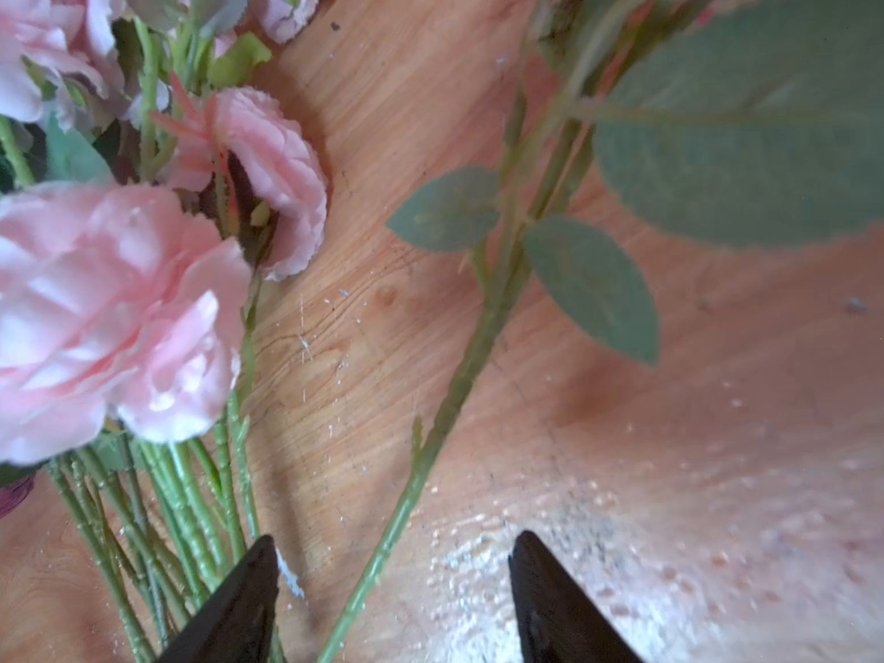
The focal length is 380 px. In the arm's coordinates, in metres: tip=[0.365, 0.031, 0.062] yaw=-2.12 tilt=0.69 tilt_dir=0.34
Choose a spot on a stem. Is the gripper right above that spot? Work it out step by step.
Stem: pixel (23, 175)
Going straight down, the gripper lands at: (468, 475)
Gap right in the image ~ -0.130 m
Gap up in the image ~ 0.099 m
Image right, in the arm's axes = (cos(yaw), sin(yaw)) = (cos(-2.12), sin(-2.12)) = (-0.522, -0.853)
Image up, in the arm's axes = (-sin(yaw), cos(yaw)) = (0.853, -0.522)
Move = gap right * image right + gap up * image up = -0.130 * (-0.522, -0.853) + 0.099 * (0.853, -0.522) = (0.152, 0.059) m
New position = tip + move = (0.365, 0.031) + (0.152, 0.059) = (0.517, 0.090) m
Length of the move = sqrt(0.152**2 + 0.059**2) = 0.163 m
Lined up (within 0.02 m)? 0.163 >= 0.02, so no
